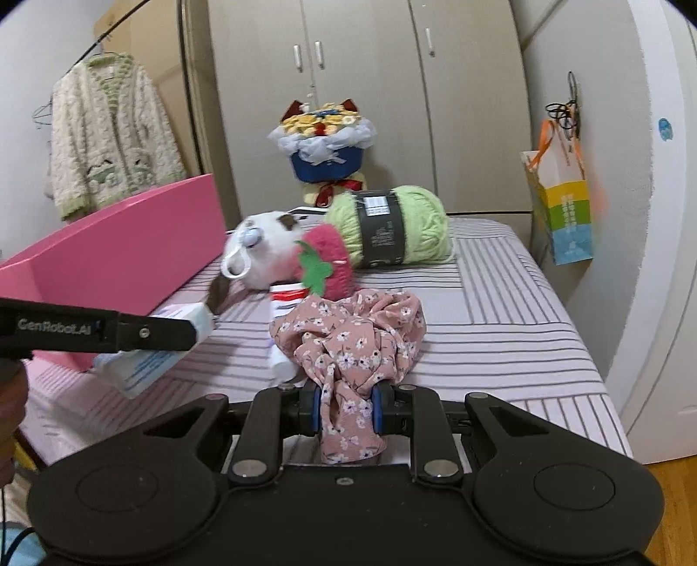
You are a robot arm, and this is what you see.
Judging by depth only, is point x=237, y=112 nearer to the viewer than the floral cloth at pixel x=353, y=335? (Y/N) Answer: N
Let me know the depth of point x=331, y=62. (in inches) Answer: Looks like 32.9 inches.
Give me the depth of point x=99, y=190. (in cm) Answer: It's 82.5 centimeters away.
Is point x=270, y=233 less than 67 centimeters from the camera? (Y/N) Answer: Y
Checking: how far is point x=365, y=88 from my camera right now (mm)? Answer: Somewhere near 868 millimeters.
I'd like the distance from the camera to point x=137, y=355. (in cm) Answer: 14.2 centimeters or so.
